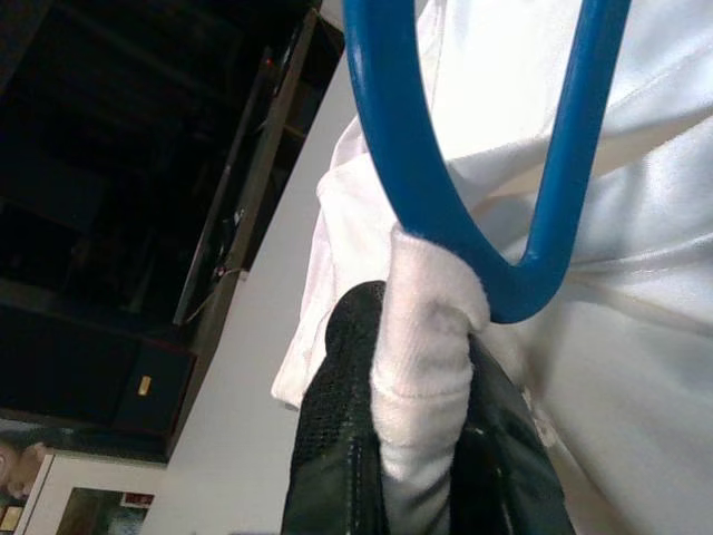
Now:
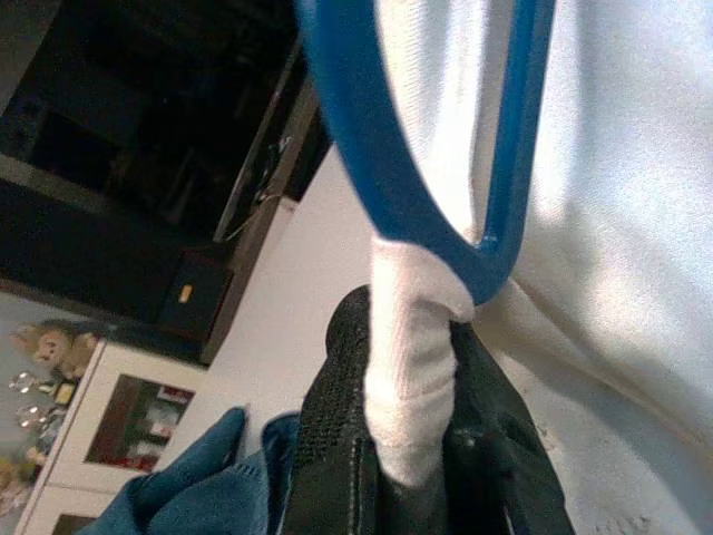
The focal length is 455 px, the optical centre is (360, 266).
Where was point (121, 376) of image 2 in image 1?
[74, 489]
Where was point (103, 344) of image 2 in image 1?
[51, 456]
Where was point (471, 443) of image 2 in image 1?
on the gripper
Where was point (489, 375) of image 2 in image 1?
on the gripper
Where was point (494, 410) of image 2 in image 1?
on the gripper
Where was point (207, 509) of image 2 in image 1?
out of view
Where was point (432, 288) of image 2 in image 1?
moved
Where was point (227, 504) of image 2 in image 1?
out of view
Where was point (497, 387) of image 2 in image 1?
on the gripper
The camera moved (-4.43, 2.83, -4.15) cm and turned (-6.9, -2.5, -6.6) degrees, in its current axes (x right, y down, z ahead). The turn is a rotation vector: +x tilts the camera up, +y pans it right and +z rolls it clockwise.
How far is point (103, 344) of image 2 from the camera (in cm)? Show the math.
In image 1: (51, 456)
Lens distortion: small
With the camera's turn undone = (51, 456) rotated by (6.9, 2.5, 6.6) degrees = (74, 358)
Disparity in x = 74 - 103 = -29 px
Pixels from centre = 74 - 360 = -286 px
Depth = (focal length * move right - pixels from centre * move ahead) / disparity = (455 * (-4.43) - (-286) * (-4.15)) / (-29) = (-2015.65 - 1186.9) / (-29) = -3202.55 / (-29) = 110.4 cm
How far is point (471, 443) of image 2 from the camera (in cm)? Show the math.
In image 1: it moves with the camera, so can't triangulate
Depth ~ 6.0 cm
